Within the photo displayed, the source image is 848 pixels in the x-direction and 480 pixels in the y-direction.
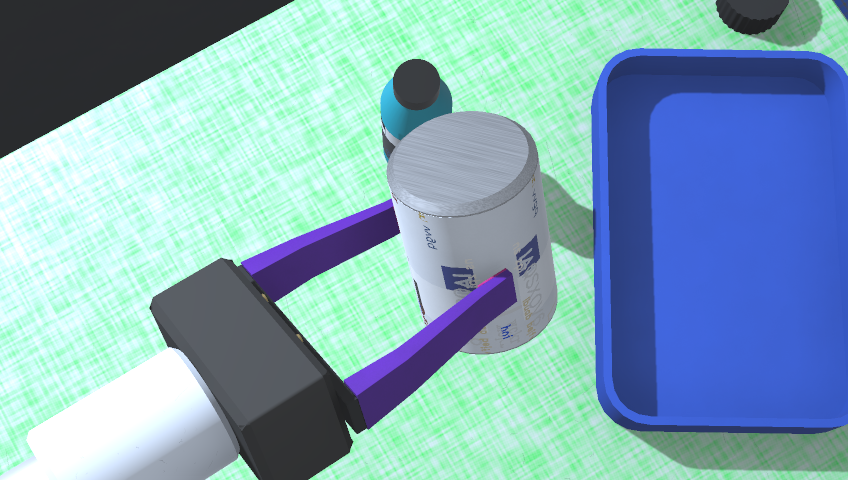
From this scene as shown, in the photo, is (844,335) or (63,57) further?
(63,57)

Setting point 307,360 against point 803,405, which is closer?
point 307,360

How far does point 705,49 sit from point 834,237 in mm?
163

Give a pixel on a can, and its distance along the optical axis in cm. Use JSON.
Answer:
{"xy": [475, 221], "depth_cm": 62.5}

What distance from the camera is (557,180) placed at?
97.0 centimetres

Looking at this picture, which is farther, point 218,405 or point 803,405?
point 803,405

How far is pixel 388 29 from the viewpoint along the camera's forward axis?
1.00m

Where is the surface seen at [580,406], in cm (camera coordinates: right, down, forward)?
(10.9, 11.6, 92.9)

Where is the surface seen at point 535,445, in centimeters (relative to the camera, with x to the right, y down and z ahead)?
(7.7, 14.2, 92.2)

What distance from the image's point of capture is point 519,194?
0.63 metres

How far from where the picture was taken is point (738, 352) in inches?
36.86

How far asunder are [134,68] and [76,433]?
1.15m

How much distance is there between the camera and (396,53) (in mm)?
993

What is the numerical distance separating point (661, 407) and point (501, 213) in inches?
13.77

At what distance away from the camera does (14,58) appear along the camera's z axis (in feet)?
4.93

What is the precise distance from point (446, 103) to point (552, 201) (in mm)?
134

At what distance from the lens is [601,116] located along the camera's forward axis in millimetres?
941

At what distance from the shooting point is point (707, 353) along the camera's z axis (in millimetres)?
936
